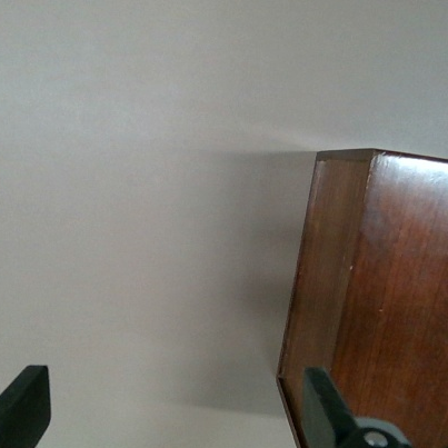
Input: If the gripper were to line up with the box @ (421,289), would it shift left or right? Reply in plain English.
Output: Easy: right.
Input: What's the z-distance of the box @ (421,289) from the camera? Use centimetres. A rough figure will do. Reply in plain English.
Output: 41 centimetres or so.
